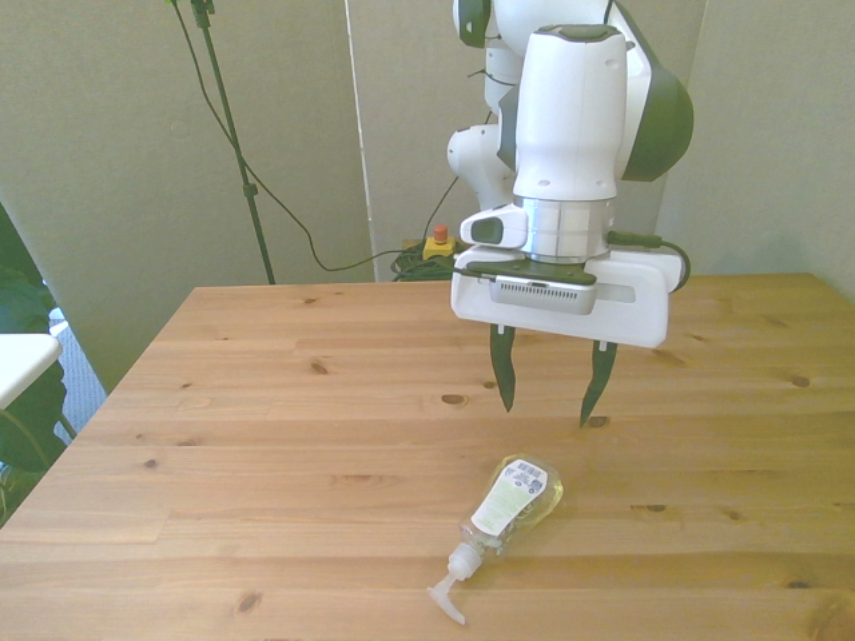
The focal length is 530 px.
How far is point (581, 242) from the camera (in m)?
0.43
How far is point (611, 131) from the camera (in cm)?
40.5
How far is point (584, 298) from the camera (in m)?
0.46
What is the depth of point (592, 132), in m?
0.40
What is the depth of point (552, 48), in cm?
39.3
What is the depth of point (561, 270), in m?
0.45
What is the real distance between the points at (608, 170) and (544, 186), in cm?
5.2
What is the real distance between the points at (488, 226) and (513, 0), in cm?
31.8
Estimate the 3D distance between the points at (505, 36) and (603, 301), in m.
0.38
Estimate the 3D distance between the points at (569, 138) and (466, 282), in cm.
16.2
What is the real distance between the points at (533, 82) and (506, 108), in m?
0.06
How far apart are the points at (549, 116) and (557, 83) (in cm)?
2.4
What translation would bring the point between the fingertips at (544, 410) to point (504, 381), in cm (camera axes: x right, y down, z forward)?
-4.1, -3.0, -0.4
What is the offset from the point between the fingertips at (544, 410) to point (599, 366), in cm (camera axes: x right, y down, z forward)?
3.9, -4.9, -5.1
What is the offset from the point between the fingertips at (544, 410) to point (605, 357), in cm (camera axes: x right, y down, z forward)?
4.3, -5.8, -5.7
